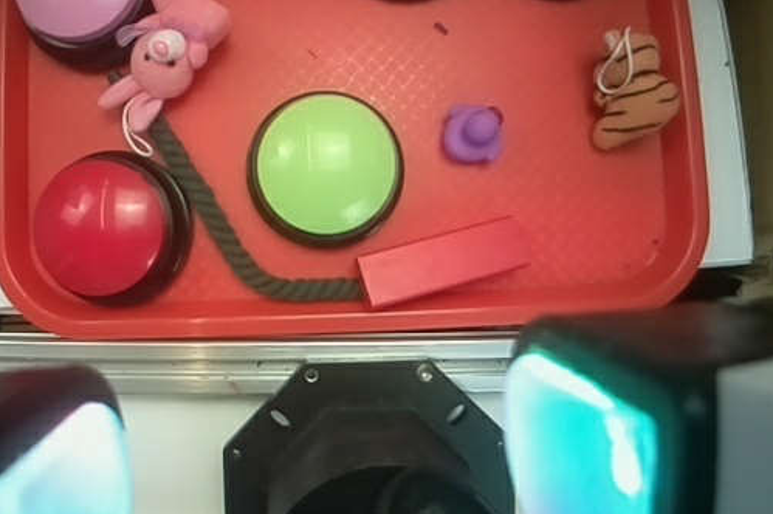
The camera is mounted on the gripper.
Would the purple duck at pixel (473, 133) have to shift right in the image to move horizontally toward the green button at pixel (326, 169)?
no

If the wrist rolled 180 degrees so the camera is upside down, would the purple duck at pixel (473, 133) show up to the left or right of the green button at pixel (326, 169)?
left

